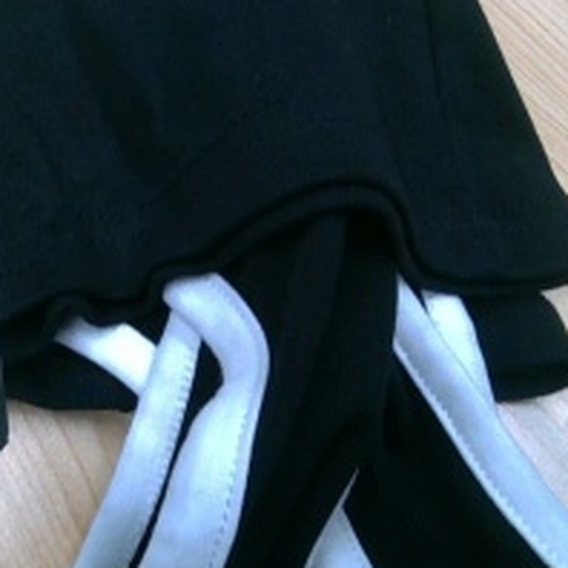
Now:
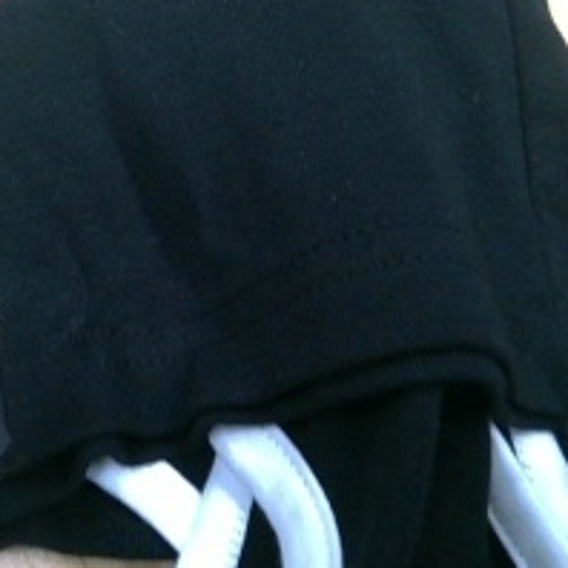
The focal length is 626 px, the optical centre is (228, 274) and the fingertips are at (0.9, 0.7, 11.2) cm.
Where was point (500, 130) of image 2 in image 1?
[412, 48]
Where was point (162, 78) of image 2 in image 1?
[116, 0]
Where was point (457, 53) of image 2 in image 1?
out of view
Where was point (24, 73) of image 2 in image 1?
out of view
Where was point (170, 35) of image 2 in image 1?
out of view
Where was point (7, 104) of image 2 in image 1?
out of view
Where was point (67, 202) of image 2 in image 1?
[37, 111]
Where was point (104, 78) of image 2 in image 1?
[66, 5]
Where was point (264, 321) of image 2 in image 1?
[203, 187]
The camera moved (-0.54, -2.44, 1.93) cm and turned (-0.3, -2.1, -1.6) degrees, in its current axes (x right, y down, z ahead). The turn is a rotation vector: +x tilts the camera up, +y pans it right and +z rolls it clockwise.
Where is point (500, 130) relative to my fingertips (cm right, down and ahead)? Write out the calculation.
Same point in image 1: (412, 48)
Lens distortion: small
Corrected for the turn = (412, 48) rotated by (0.3, 2.1, 1.6) degrees = (444, 47)
Shift in y = 47 - 130 = -83 px
Pixels from centre = 47 - 274 = -227 px
Depth = (focal length · move down - pixels from centre · move ahead) / shift = (626 · (-2.44) - (-227) · 1.93) / (-83) = (-1527.44 - (-438.11)) / (-83) = -1089.33 / (-83) = 13.1 cm
Right of the camera = (x - centre x) · depth / focal length = (500 - 228) · 13.1 / 626 = 5.7 cm
Down from the camera = (y - centre y) · depth / focal length = (130 - 274) · 13.1 / 626 = -3.0 cm
Offset = (right, down, depth) - fingertips = (5.7, -3.0, 13.1) - (0.9, 0.7, 11.2) = (4.8, -3.7, 1.9) cm
Would closing now pinch that exact spot? no
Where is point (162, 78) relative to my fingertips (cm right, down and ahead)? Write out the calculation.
Same point in image 1: (116, 0)
Lens distortion: small
Corrected for the turn = (116, 0) rotated by (0.3, 2.1, 1.6) degrees = (147, -5)
Shift in y = -5 - 78 = -83 px
Pixels from centre = -5 - 274 = -279 px
Depth = (focal length · move down - pixels from centre · move ahead) / shift = (626 · (-2.44) - (-279) · 1.93) / (-83) = (-1527.44 - (-538.47)) / (-83) = -988.97 / (-83) = 11.9 cm
Right of the camera = (x - centre x) · depth / focal length = (162 - 228) · 11.9 / 626 = -1.3 cm
Down from the camera = (y - centre y) · depth / focal length = (78 - 274) · 11.9 / 626 = -3.7 cm
Offset = (right, down, depth) - fingertips = (-1.3, -3.7, 11.9) - (0.9, 0.7, 11.2) = (-2.2, -4.4, 0.7) cm
Would closing now pinch that exact spot? no
